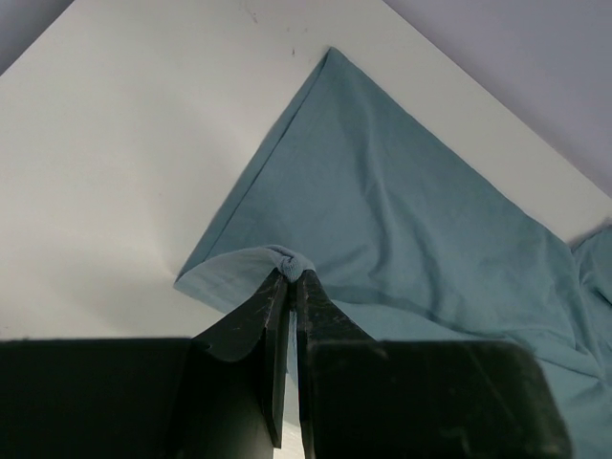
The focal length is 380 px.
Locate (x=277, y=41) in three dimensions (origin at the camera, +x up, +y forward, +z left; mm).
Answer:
(202, 389, 32)

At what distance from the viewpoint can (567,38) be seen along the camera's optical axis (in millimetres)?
381

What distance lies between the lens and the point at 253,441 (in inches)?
2.77

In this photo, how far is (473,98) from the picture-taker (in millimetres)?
470

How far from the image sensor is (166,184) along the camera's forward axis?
0.34 m

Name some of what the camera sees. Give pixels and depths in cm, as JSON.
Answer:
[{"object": "t-shirt", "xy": [402, 220], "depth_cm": 40.8}]

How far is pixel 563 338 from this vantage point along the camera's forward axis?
1.526 ft

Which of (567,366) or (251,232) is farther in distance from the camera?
(567,366)

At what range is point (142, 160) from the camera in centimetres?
33.2

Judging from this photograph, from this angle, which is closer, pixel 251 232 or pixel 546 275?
pixel 251 232

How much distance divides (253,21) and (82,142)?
20.7 cm

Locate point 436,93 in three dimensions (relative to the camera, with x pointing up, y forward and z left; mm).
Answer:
(171, 450, -155)

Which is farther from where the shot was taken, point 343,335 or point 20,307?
point 20,307

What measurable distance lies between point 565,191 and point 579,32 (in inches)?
8.36

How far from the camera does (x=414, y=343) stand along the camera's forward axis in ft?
0.11

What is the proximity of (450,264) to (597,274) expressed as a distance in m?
0.24

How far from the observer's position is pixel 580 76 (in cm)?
40.8

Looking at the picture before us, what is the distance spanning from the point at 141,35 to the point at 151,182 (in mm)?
139
